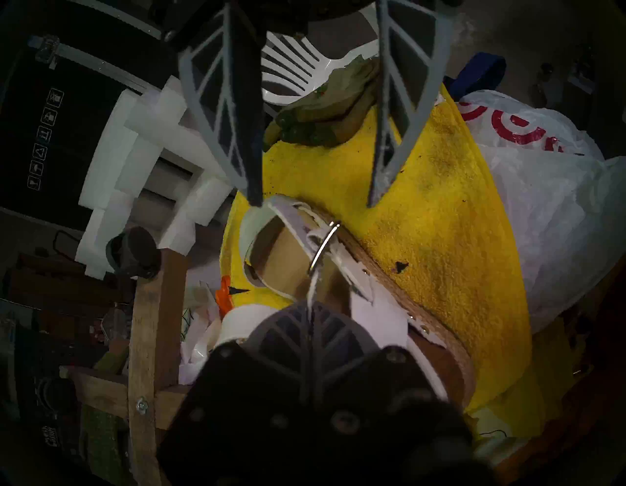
(1) How much distance separates the camera from the spot at pixel (138, 318) in centimeters?
Solution: 22.7
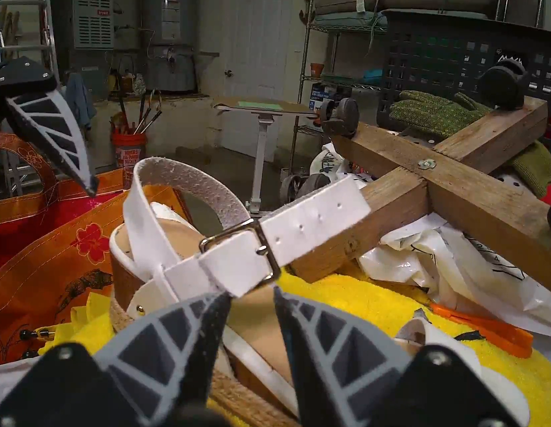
(2) How much distance separates the camera from the small metal buckle at (239, 251) in centimeters?
Solution: 14.2
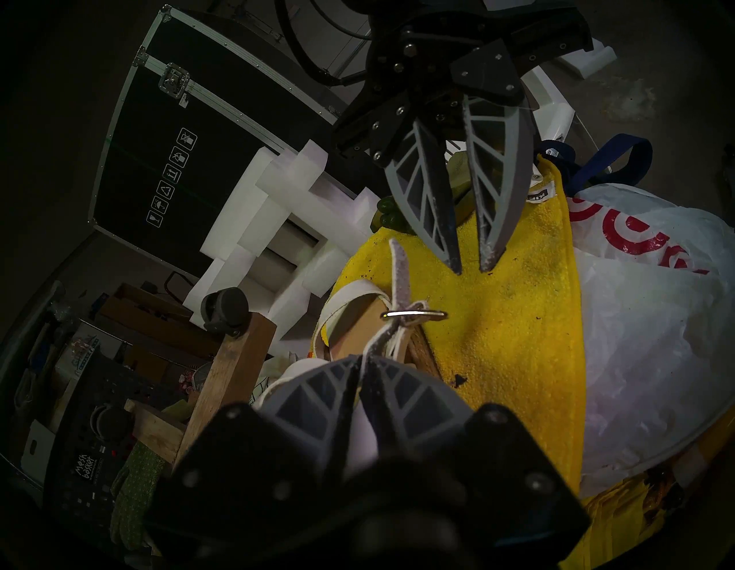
(3) How much distance separates the camera from the spot at pixel (92, 311) in centimeters?
Solution: 191.1
